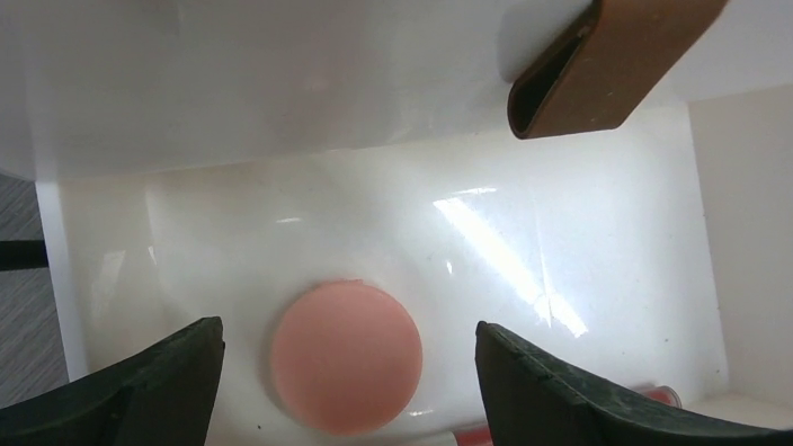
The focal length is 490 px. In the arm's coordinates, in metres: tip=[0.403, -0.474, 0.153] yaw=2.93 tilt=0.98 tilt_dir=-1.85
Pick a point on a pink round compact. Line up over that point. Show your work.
Pink round compact: pixel (347, 345)
Where the gripper would land: (341, 326)
Error right in the image ≈ 0.002 m
Error up in the image ≈ -0.007 m
Image right, in the arm's axes = (cos(yaw), sin(yaw)) = (cos(2.93), sin(2.93)) = (-0.978, 0.210)
Image up, in the arm's axes = (-sin(yaw), cos(yaw)) = (-0.210, -0.978)
Move = error right · image right + error up · image up = 0.002 · (-0.978, 0.210) + (-0.007) · (-0.210, -0.978) = (0.000, 0.007) m
New position = tip + move = (0.403, -0.474) + (0.000, 0.007) = (0.403, -0.467) m
Distance to move = √(0.000² + 0.007²) = 0.007 m
Already lined up (within 0.02 m)? 0.007 < 0.02, so yes
